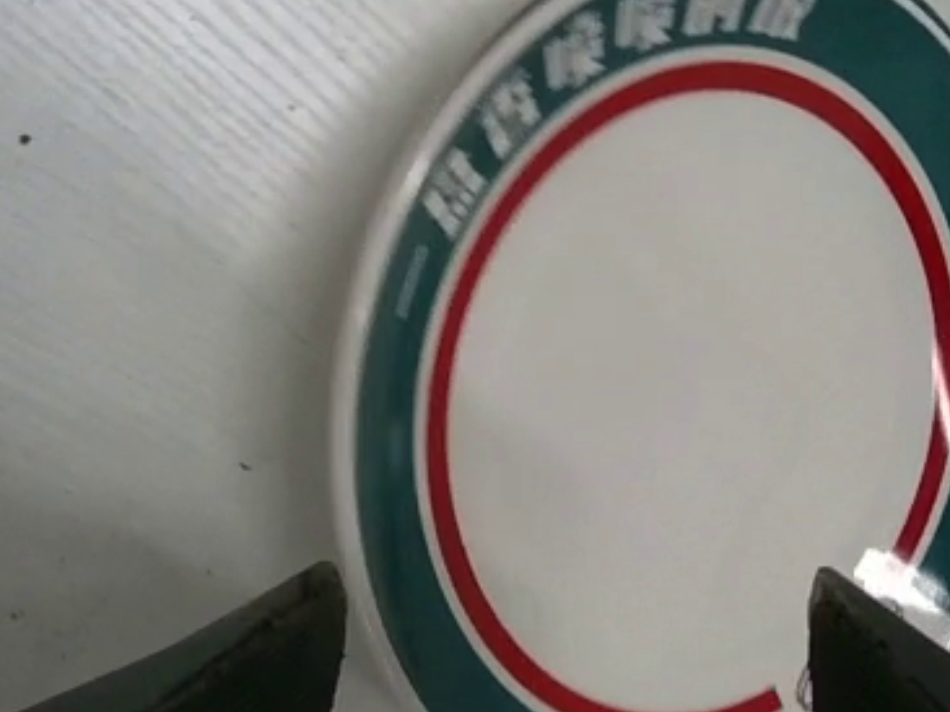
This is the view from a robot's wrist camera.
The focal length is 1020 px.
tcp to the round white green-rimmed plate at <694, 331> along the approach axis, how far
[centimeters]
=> 10.5 cm from the fingertips.
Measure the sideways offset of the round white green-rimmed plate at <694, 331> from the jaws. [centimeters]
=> Approximately 2.5 cm to the right.
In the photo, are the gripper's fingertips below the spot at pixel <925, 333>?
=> Yes.
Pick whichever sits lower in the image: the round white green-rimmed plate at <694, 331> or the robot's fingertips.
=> In the image, the robot's fingertips appear lower than the round white green-rimmed plate at <694, 331>.
